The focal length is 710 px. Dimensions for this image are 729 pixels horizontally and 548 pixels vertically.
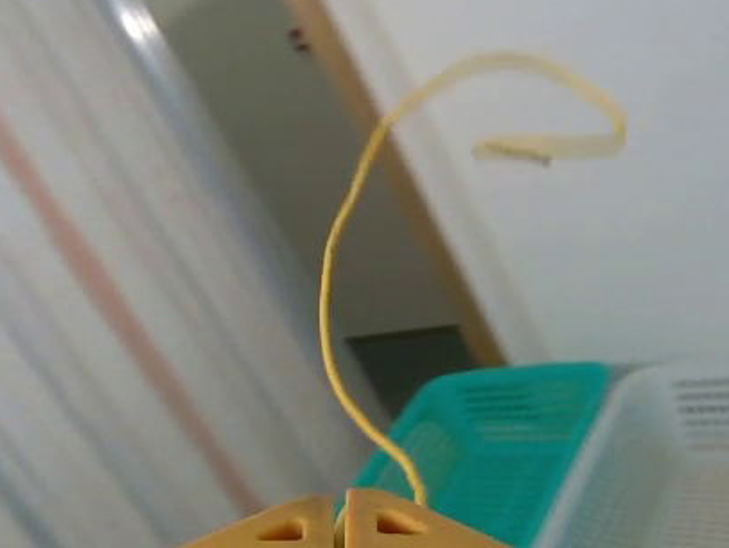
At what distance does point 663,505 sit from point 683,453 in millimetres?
68

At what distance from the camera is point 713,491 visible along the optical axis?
697 millimetres

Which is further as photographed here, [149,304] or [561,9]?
[149,304]

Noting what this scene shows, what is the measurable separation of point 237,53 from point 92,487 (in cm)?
226.3

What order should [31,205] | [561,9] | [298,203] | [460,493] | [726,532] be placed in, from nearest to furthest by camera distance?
[726,532] < [561,9] < [31,205] < [460,493] < [298,203]

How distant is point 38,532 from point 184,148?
0.522 metres

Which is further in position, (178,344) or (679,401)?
(178,344)

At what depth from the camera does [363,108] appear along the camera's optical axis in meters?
0.908

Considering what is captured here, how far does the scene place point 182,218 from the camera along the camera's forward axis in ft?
3.166

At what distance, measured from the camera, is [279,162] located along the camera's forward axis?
2997mm

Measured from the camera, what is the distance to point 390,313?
129.27 inches

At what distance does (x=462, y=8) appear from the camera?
769mm

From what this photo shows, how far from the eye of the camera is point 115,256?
890mm

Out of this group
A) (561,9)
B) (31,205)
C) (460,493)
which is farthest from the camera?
(460,493)

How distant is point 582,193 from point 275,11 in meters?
2.048

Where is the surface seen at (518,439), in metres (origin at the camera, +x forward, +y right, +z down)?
(0.907, 0.194, 0.210)

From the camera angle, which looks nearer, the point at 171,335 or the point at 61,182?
the point at 61,182

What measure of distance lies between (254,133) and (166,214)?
2110mm

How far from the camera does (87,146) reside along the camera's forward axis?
2.892 ft

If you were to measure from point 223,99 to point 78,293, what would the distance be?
2279 millimetres

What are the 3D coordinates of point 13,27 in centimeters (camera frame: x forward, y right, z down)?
(83.3, -42.5, -29.8)

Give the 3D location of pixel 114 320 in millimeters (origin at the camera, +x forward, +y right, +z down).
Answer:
(876, -315, 58)

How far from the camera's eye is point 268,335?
3.420 feet
